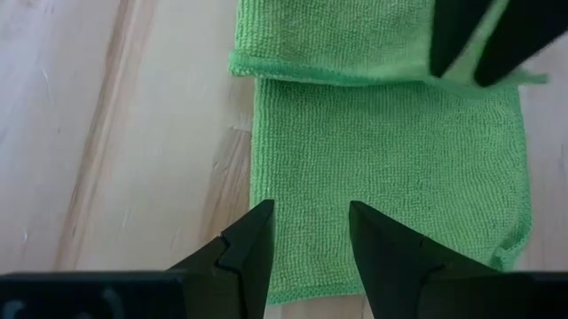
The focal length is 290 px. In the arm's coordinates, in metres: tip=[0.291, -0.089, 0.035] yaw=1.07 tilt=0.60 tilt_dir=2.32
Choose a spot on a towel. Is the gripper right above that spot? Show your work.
Towel: pixel (377, 134)
Spot straight below the gripper: (296, 215)
Offset right in the picture ≈ 0.043 m
Offset up in the picture ≈ 0.042 m
Picture right, in the arm's axes = (cos(yaw), sin(yaw)) = (cos(1.07), sin(1.07)) = (0.480, 0.877)
Picture up, in the arm's axes = (-sin(yaw), cos(yaw)) = (-0.877, 0.480)
Move = offset right × picture right + offset up × picture up = 0.043 × (0.480, 0.877) + 0.042 × (-0.877, 0.480) = (-0.016, 0.058) m
Target = tip + move = (0.291, -0.089) + (-0.016, 0.058) = (0.275, -0.031) m
Distance to move = √((-0.016)² + 0.058²) = 0.060 m
Lined up (within 0.02 m)? 0.060 ≥ 0.02, so no
